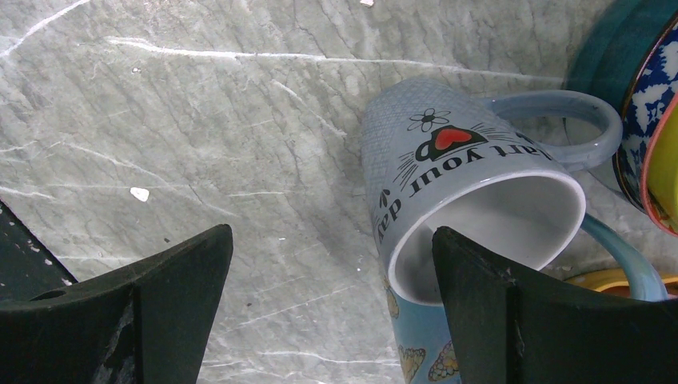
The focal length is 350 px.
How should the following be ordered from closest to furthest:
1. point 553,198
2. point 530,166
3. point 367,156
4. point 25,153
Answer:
point 530,166 → point 553,198 → point 367,156 → point 25,153

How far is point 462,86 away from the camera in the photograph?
0.18 metres

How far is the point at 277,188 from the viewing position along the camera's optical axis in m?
0.20

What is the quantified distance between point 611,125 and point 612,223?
14.2 centimetres

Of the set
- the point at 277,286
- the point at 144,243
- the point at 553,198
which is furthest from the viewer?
the point at 277,286

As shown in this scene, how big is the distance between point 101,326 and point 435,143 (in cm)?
10.8

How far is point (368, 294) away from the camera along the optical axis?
0.807ft

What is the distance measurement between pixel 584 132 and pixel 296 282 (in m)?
0.19

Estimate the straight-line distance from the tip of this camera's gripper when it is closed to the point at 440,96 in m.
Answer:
0.08

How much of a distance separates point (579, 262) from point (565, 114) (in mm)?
148

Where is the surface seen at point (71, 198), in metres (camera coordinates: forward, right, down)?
(0.195, -0.156, 0.004)

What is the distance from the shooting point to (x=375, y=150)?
149 millimetres

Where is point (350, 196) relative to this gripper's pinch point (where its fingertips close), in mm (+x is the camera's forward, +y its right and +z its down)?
(58, 9, -15)

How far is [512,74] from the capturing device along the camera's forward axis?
180mm

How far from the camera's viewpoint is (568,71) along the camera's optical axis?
0.18 metres

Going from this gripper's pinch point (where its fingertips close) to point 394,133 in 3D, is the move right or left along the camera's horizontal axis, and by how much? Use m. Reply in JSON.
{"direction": "right", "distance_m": 0.026}

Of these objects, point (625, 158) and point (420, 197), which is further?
point (625, 158)

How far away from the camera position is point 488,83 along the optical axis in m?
0.18

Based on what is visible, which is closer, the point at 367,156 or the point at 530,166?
the point at 530,166

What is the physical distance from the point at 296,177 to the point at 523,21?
141 millimetres

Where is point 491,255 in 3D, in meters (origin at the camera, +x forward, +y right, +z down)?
(0.104, 0.044, 0.020)

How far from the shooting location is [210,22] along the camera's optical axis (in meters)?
0.16

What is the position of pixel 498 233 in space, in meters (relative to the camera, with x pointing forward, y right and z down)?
(0.153, 0.068, 0.019)

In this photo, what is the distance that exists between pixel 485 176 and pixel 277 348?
225 millimetres

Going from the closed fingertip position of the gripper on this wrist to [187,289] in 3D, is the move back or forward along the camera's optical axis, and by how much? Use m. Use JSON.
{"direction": "back", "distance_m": 0.041}

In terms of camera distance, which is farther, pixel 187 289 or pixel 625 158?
pixel 625 158

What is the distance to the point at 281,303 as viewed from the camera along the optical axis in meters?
0.24
